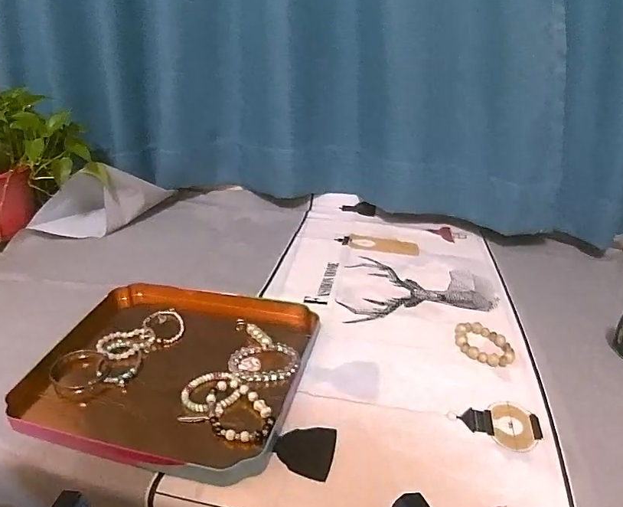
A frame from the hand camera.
<question>Is the white runner seen at x=389, y=386 less than 30 centimeters out from the lens? Answer yes or no. (Use null if it's out of view.)</question>
<answer>No.</answer>
<question>Measure the straight-line distance from point x=510, y=343 to the orange tray seen at x=76, y=431. (in cm)
(Use null if it's out of view.)</question>
<answer>46</answer>
